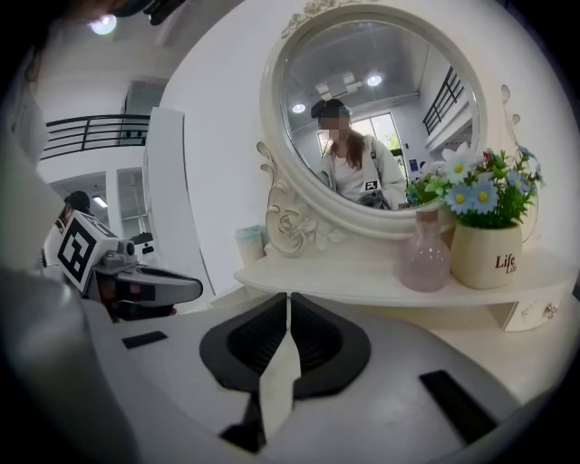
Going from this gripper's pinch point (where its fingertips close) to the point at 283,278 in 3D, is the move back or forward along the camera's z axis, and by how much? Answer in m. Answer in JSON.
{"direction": "forward", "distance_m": 0.158}

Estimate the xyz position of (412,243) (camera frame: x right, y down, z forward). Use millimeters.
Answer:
(175, 21, 159)

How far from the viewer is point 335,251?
292mm

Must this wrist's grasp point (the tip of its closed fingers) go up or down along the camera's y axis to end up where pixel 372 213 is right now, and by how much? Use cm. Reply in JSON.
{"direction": "up", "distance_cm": 8.1}

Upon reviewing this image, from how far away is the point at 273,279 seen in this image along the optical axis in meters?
0.266

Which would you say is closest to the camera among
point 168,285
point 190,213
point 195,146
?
point 168,285

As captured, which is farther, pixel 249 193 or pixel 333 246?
pixel 249 193

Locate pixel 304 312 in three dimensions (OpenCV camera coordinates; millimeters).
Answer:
(9, 57, 85)

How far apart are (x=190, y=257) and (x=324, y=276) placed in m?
0.923

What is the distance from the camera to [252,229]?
1.314 ft

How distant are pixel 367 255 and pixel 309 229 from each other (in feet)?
0.451

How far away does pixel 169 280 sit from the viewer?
0.406 ft

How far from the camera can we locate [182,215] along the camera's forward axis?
0.762m

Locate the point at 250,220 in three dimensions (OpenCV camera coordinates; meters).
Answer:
(-0.144, -0.029, 0.475)

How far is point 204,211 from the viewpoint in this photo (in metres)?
0.688

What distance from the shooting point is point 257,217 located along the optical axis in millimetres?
448

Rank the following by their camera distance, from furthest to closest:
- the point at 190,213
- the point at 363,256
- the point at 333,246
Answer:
the point at 190,213
the point at 333,246
the point at 363,256

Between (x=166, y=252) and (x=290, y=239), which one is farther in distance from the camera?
(x=166, y=252)

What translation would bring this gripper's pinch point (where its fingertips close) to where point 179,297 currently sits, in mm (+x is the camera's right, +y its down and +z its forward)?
(-125, 29, 19)

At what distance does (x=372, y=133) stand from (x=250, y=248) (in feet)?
1.387

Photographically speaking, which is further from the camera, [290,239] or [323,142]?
[290,239]

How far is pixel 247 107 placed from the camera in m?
0.354

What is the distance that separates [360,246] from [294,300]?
217 millimetres

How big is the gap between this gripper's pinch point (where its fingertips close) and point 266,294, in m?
0.179

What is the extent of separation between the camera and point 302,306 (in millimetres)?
87

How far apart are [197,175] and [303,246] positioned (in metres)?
0.752

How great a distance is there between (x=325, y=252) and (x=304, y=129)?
294 mm
